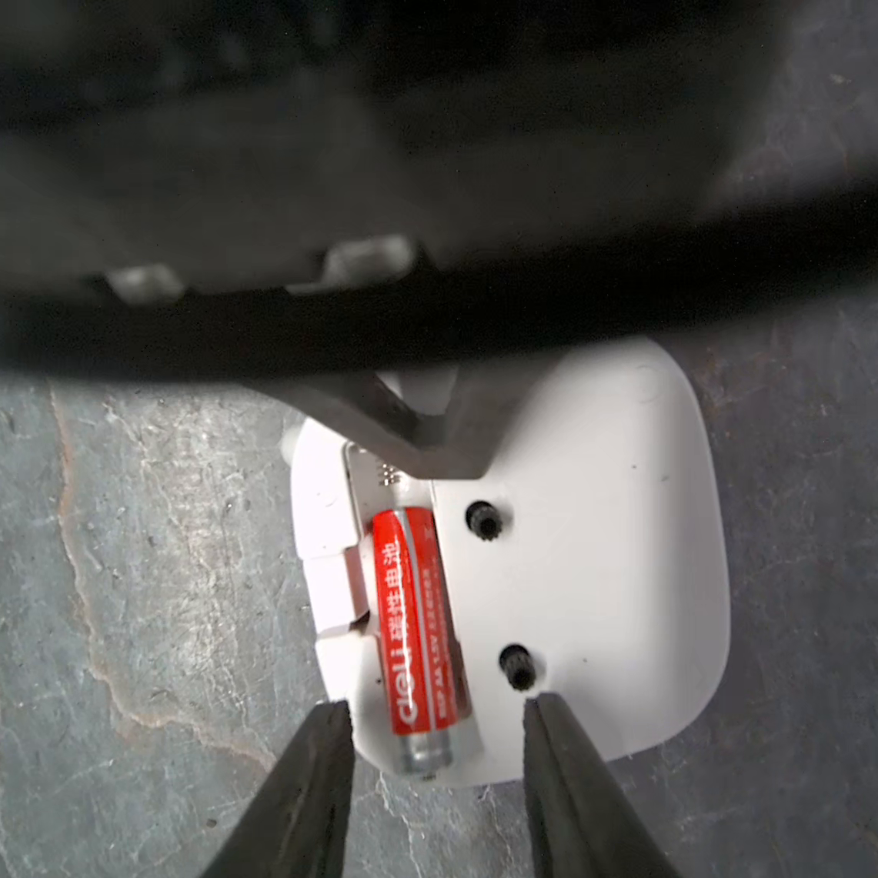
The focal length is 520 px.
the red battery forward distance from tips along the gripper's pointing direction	1.7 centimeters
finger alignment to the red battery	left: 0.5 centimeters, up: 0.5 centimeters
